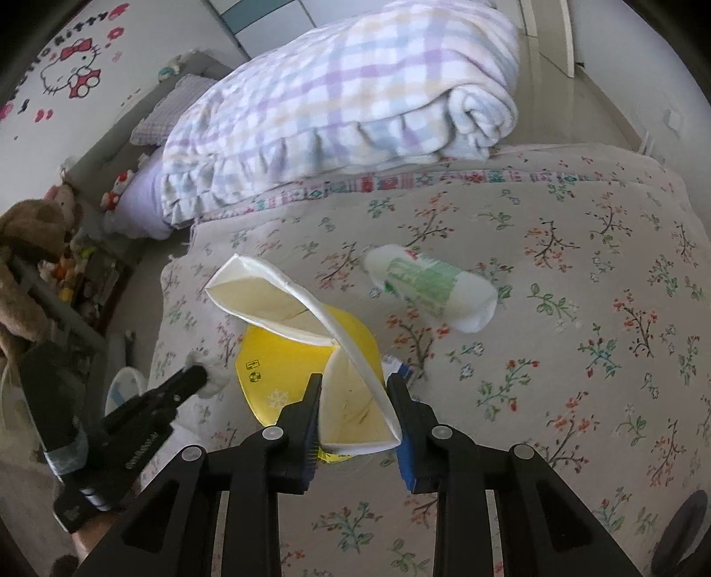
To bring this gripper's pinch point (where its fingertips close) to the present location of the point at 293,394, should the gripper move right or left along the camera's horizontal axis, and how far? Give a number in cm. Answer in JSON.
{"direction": "left", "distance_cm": 3.1}

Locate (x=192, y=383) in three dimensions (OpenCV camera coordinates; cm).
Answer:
(-13.1, 5.7, 18.5)

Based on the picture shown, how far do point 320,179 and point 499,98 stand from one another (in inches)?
9.17

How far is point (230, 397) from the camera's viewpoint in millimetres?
245

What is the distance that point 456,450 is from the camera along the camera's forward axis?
0.07 m

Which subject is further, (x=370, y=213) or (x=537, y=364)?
(x=370, y=213)

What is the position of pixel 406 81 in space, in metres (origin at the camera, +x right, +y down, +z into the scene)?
(0.042, -0.199, 0.171)

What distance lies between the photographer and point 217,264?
13.48 inches

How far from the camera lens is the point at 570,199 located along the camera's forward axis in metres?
0.20

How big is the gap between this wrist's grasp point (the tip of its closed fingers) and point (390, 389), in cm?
3.2

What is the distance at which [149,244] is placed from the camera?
1.35 m

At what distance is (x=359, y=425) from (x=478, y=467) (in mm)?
42

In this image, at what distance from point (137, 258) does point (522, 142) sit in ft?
6.54

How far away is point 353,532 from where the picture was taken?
6.11 inches

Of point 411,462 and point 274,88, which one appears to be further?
point 274,88

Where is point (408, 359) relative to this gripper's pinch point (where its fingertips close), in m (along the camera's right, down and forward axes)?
(0.037, 0.000, 0.073)

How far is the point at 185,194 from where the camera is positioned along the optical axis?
400 millimetres

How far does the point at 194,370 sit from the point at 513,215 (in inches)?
12.25

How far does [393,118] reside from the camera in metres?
0.21

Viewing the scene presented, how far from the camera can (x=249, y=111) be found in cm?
27.3

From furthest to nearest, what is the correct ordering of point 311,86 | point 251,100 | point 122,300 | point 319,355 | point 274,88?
1. point 122,300
2. point 251,100
3. point 274,88
4. point 311,86
5. point 319,355

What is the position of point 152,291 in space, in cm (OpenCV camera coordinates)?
(-99.0, -9.9, 105.1)

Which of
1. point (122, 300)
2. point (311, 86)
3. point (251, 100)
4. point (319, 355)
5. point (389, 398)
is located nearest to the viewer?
point (389, 398)

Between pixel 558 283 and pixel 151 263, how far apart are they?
5.493 ft

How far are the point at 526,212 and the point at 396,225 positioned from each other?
0.431ft

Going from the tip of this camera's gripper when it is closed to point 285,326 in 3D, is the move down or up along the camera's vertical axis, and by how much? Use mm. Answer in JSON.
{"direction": "up", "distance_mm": 29}

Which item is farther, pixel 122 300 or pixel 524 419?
pixel 122 300
